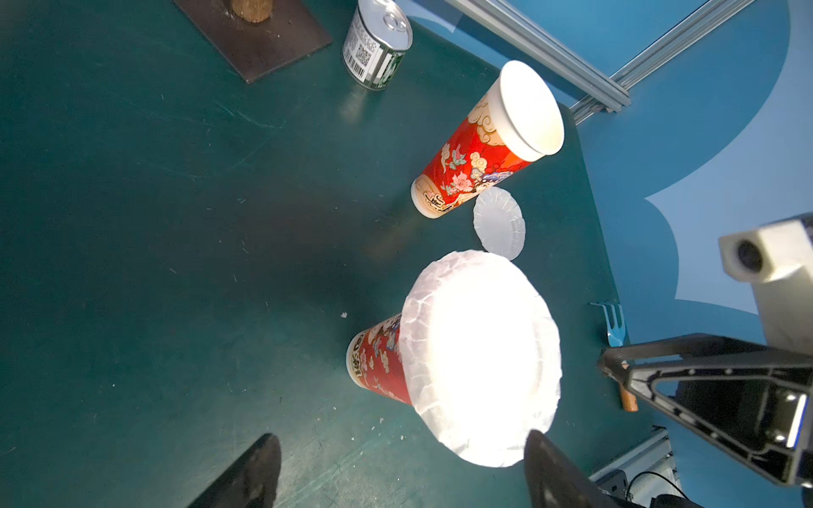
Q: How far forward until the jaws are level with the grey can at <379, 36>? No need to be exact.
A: 14 inches ahead.
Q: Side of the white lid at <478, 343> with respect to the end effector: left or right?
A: The white lid at <478, 343>? right.
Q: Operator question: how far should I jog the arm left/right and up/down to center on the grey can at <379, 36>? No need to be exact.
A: Shift it 1 inch to the left and 7 inches up.
